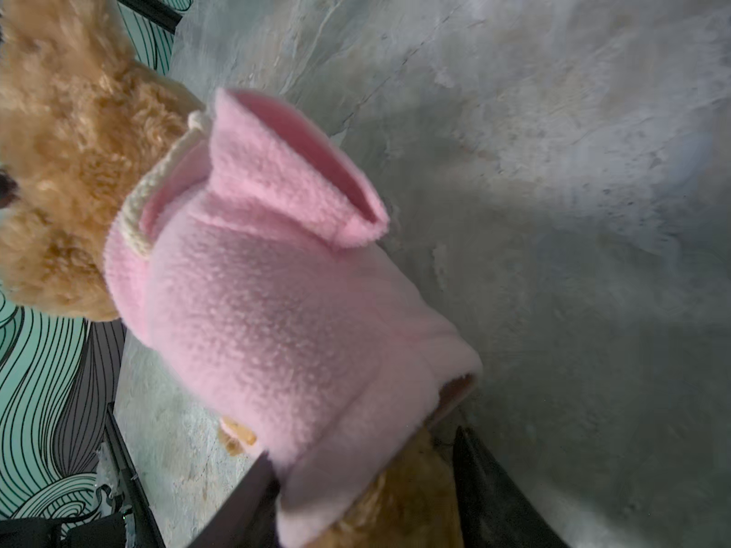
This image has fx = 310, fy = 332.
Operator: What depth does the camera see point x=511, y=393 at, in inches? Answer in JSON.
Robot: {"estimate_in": 4.8}
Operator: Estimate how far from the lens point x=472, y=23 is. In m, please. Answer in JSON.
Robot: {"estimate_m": 0.151}
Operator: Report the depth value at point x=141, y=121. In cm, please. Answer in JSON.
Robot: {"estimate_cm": 13.2}
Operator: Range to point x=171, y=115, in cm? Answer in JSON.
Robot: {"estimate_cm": 13.5}
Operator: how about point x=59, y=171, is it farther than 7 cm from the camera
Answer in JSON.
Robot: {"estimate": true}
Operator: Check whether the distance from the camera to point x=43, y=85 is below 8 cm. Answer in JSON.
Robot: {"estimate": false}
